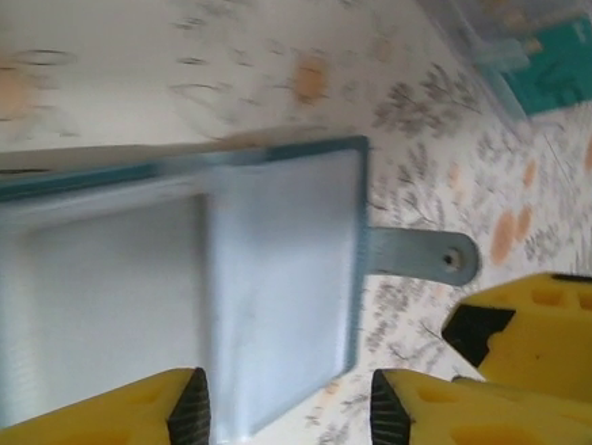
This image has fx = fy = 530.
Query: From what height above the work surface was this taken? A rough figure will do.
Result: 12 cm
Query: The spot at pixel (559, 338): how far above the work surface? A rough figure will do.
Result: 9 cm
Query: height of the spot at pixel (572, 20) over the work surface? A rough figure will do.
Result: 5 cm
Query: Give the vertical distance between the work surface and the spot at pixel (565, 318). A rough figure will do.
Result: 9 cm
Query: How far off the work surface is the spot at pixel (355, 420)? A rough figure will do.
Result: 0 cm
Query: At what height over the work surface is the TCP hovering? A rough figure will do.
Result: 7 cm
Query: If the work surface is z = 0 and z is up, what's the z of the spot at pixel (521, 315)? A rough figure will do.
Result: 8 cm
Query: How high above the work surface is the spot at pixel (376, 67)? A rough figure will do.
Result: 0 cm
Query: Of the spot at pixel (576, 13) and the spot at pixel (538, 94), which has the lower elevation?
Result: the spot at pixel (538, 94)
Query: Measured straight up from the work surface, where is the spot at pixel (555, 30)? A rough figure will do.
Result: 4 cm
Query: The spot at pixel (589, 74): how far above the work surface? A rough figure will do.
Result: 5 cm
